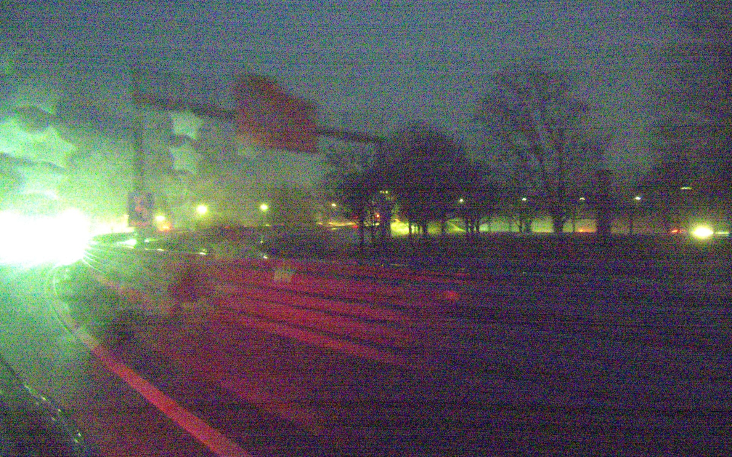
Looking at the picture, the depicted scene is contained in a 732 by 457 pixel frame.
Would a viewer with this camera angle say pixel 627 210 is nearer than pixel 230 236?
Yes

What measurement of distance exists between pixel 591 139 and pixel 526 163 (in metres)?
7.97

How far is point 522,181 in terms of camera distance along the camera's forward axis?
37285mm

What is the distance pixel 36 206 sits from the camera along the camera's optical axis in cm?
4223

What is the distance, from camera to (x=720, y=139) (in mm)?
17656

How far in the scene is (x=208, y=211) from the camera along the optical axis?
14226 mm

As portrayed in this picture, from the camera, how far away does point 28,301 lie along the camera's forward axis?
349 inches

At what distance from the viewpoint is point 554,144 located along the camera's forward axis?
37.1 meters

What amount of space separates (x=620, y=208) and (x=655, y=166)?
5.99 metres

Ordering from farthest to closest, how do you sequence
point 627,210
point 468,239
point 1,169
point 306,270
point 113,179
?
point 468,239 → point 1,169 → point 627,210 → point 113,179 → point 306,270

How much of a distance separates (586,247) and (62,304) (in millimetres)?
46671

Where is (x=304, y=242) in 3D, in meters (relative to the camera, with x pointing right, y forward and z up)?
(-8.59, 58.32, -2.20)

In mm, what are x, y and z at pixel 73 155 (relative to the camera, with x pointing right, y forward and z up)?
(-9322, 12354, 2259)

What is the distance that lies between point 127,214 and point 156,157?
2194 millimetres

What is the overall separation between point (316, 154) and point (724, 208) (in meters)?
26.6

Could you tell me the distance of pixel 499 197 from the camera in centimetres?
4014

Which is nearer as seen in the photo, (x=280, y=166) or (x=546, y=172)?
(x=280, y=166)

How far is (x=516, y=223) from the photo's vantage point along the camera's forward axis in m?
67.2

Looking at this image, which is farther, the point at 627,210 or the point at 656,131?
the point at 627,210

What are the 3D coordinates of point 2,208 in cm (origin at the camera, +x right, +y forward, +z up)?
(-3276, 3477, 166)

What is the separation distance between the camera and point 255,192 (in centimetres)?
1679

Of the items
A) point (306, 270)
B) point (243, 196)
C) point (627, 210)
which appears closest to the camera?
point (306, 270)

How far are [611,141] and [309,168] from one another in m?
21.6
